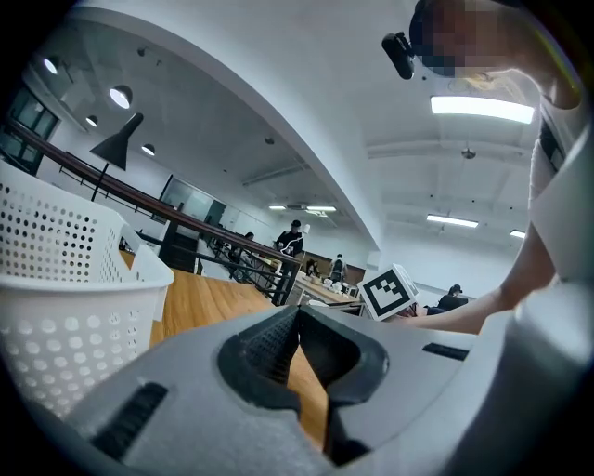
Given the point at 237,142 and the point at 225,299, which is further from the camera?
the point at 237,142

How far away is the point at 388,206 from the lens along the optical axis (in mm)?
3573

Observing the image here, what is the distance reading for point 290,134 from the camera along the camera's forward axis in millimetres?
1250

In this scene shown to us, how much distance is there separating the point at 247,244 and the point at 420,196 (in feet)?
13.253

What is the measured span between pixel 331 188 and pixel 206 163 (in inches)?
218.87

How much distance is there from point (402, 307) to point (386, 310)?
0.022 m

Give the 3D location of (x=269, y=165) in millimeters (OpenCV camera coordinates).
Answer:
(-867, -2358, 4264)

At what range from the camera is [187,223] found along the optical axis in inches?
31.73

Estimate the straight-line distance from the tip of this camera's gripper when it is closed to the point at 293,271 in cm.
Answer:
152.5

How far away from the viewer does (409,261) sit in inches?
135.30

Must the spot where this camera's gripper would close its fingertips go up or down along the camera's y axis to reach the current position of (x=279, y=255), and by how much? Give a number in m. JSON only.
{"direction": "down", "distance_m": 0.130}

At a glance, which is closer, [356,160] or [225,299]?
[225,299]

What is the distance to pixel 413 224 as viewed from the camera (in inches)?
142.81

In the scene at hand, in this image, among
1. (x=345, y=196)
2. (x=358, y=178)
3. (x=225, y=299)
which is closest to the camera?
(x=225, y=299)

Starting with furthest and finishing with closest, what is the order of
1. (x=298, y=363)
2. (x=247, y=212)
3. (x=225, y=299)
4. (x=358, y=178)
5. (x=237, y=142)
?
(x=247, y=212)
(x=237, y=142)
(x=358, y=178)
(x=225, y=299)
(x=298, y=363)

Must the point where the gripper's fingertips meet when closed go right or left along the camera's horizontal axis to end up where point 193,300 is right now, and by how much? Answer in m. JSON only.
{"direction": "left", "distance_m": 0.353}

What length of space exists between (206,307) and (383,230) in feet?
15.889

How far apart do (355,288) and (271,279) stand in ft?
11.264

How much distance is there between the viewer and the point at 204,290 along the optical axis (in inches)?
19.36

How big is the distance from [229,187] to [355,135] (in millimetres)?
5362

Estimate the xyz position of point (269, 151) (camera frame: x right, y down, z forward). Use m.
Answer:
(-0.741, -2.435, 3.533)

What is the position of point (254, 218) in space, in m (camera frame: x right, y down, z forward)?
(-1.914, -0.906, 6.305)

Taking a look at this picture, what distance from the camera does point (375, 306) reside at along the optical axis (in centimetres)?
17.3

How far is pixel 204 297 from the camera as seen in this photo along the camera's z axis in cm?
44.6

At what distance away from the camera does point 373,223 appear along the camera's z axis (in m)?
3.192

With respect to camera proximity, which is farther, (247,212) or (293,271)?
(247,212)

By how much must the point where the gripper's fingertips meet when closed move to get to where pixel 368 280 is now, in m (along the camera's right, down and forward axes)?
(0.104, 0.012, 0.085)
